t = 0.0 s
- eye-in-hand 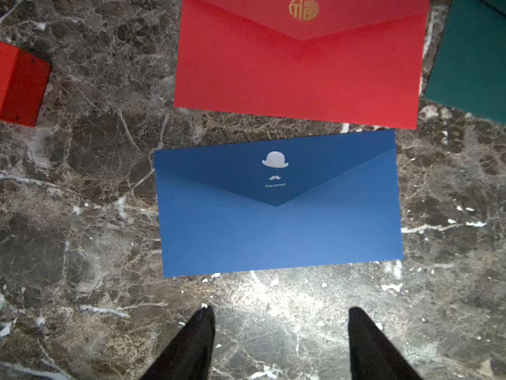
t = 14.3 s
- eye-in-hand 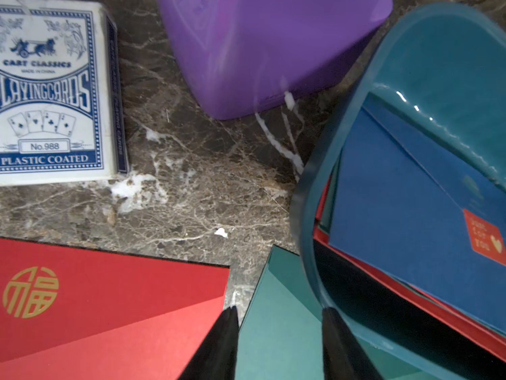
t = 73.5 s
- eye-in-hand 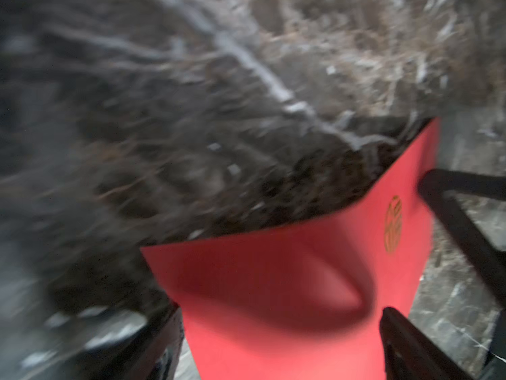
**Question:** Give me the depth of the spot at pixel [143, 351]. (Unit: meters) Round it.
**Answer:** 0.07 m

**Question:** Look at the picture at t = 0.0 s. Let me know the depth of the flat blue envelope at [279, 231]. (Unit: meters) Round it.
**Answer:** 0.21 m

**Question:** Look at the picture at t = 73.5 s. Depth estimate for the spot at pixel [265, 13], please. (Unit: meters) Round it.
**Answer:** 0.09 m

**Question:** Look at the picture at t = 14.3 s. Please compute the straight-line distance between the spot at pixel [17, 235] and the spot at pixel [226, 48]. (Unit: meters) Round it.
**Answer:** 0.16 m

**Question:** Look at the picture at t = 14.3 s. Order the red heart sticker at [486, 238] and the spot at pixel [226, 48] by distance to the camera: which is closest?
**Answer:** The spot at pixel [226, 48]

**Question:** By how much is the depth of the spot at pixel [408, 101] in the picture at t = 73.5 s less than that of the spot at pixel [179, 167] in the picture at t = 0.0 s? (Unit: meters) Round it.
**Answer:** 0.08 m

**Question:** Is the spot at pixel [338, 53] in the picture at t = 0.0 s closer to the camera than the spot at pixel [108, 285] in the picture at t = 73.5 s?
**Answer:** No

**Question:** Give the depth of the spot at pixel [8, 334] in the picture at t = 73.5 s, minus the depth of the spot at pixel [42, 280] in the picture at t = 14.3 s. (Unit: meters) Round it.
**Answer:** -0.07 m

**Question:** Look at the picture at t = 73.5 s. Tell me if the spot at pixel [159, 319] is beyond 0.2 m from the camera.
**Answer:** No

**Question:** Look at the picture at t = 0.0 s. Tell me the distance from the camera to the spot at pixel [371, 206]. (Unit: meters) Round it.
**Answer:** 0.20 m

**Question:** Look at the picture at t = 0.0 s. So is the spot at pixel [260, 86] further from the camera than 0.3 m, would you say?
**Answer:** No

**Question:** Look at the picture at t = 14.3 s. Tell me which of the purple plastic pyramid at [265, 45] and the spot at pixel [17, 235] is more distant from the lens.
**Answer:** The spot at pixel [17, 235]

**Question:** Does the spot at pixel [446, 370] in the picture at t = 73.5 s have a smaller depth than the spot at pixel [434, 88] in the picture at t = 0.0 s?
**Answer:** Yes

